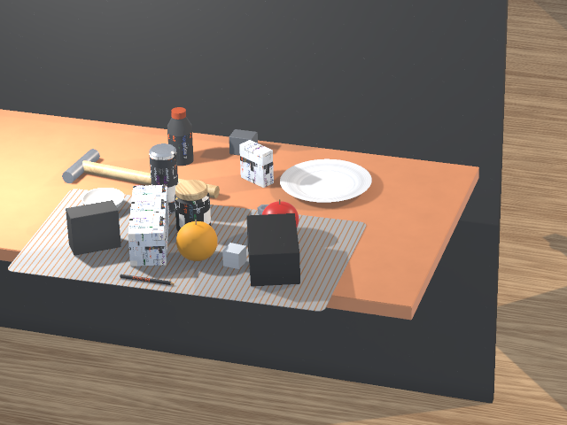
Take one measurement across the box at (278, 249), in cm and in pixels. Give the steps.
True size ~ 9.2 cm
Endpoints: (248, 251), (298, 248)
Size in the image = sqrt((298 - 248)**2 + (251 - 248)**2) = 50 px
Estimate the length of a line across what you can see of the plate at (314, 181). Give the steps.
True size ~ 18.3 cm
Endpoints: (280, 181), (371, 181)
Size in the image = 371 - 280 = 91 px
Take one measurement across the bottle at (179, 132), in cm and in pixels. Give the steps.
True size ~ 12.1 cm
Endpoints: (178, 107), (181, 164)
Size in the image = sqrt((181 - 178)**2 + (164 - 107)**2) = 57 px
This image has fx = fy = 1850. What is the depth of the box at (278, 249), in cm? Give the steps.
Distance from the camera = focal length * true size / size in the image = 1850 * 9.2 / 50 = 340.4 cm
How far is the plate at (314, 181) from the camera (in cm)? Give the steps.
Distance from the camera = focal length * true size / size in the image = 1850 * 18.3 / 91 = 372.0 cm
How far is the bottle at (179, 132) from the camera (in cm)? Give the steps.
Distance from the camera = focal length * true size / size in the image = 1850 * 12.1 / 57 = 392.7 cm
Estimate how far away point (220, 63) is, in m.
4.052
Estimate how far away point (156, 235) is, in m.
3.426
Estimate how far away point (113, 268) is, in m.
3.452
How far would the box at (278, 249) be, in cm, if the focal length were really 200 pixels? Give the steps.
Distance from the camera = focal length * true size / size in the image = 200 * 9.2 / 50 = 36.8 cm
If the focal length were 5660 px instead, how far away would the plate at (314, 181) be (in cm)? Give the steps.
Distance from the camera = focal length * true size / size in the image = 5660 * 18.3 / 91 = 1138.2 cm
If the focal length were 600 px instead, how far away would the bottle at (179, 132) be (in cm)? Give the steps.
Distance from the camera = focal length * true size / size in the image = 600 * 12.1 / 57 = 127.4 cm
